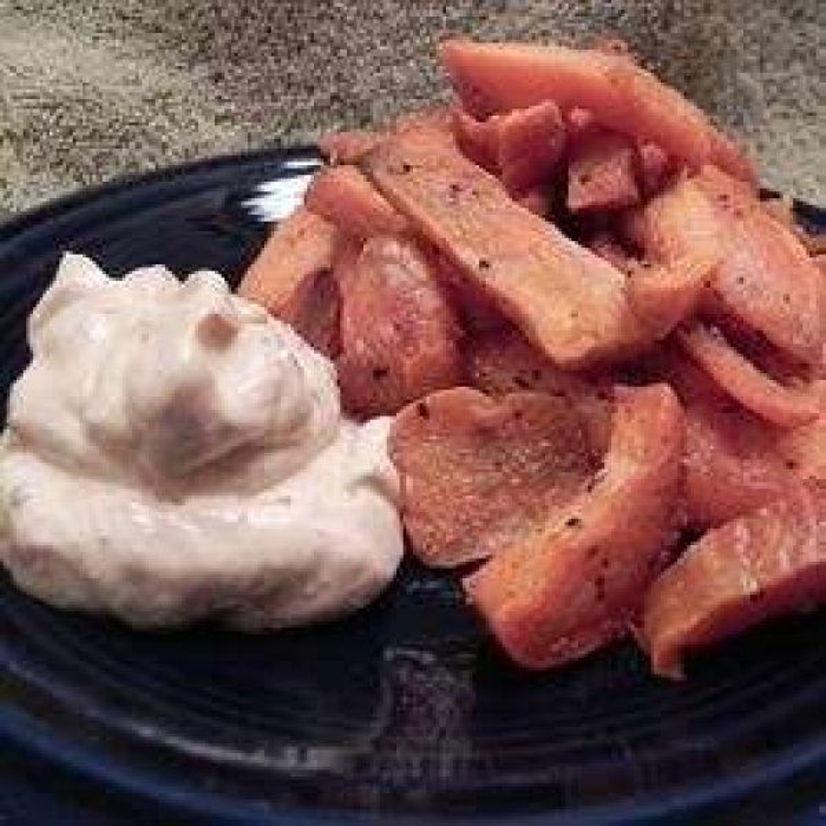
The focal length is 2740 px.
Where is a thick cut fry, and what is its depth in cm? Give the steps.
Location: (583, 90)
Opposite edges: (439, 51), (739, 159)
Size in the image = sqrt((739 - 439)**2 + (159 - 51)**2) = 319 px
Real size ~ 7.0 cm
Depth = focal length * real size / size in the image = 2740 * 7.0 / 319 = 60.1 cm
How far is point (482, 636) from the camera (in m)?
0.543
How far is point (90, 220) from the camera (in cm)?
67.7
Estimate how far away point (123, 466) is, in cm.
54.4
